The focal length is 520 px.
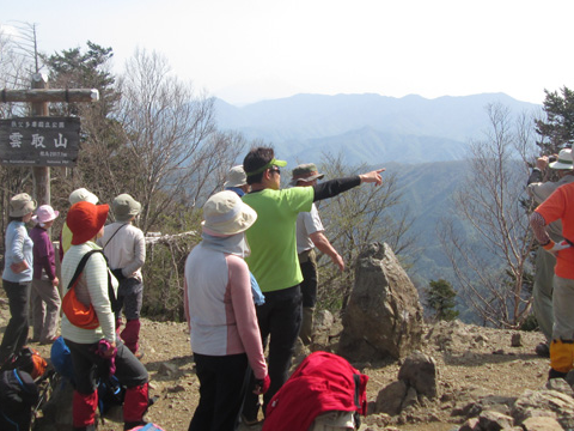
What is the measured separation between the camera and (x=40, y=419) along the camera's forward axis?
4366 mm

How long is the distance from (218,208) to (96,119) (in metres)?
16.6

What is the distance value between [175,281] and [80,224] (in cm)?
1204

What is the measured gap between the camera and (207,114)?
19.7 metres

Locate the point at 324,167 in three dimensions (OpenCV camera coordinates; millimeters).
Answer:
(1653, -2127, 22864)

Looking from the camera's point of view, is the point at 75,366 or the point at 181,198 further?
the point at 181,198

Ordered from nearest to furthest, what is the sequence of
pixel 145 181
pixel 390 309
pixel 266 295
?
pixel 266 295, pixel 390 309, pixel 145 181

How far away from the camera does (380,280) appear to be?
5.81 metres

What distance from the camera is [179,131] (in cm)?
1839

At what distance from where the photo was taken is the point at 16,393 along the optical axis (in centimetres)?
406

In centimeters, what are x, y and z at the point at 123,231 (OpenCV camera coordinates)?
(-160, 16, 512)

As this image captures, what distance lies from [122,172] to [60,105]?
439 cm

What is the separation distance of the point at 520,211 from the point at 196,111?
52.4 feet

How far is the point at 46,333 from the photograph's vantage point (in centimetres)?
661

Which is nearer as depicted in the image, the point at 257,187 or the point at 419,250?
the point at 257,187

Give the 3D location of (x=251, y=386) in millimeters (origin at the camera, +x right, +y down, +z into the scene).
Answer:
(-242, 1168, 3572)

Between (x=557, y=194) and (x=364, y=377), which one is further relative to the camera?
(x=557, y=194)

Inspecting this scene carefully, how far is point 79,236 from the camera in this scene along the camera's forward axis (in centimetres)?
372

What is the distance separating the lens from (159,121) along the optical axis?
1797 centimetres

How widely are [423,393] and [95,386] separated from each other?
8.69 feet

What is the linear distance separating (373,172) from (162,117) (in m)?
15.2

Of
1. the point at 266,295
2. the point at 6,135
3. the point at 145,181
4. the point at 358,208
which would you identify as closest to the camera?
the point at 266,295

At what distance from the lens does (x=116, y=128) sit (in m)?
17.7
